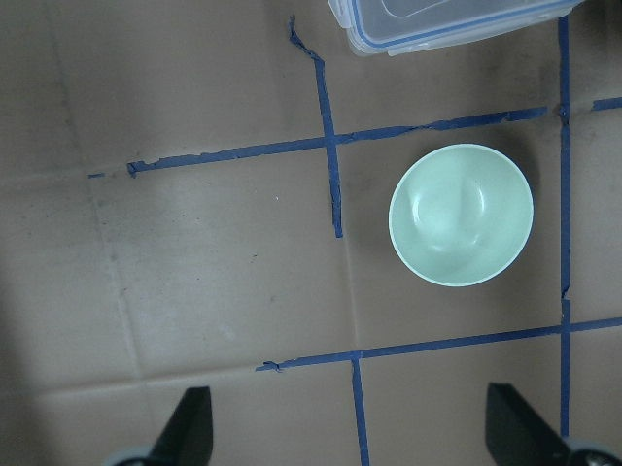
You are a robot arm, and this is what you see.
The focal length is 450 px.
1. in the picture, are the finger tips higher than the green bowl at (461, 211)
no
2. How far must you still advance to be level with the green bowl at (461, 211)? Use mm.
316
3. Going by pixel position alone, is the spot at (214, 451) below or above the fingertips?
below
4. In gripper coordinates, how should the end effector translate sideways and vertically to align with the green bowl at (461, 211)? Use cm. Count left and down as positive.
(-14.2, -5.2)
